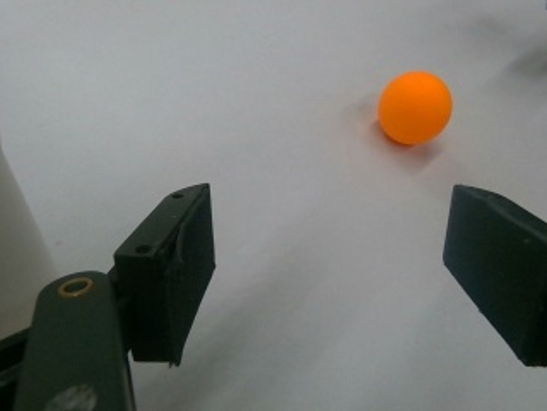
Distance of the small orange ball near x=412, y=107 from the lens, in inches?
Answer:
7.6 in
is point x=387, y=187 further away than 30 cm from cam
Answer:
No
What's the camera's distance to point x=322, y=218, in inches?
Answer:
7.0 in
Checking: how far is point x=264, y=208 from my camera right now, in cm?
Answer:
17.7 cm
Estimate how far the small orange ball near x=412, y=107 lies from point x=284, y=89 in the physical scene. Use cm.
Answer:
7.9 cm
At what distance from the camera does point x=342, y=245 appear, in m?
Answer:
0.172 m
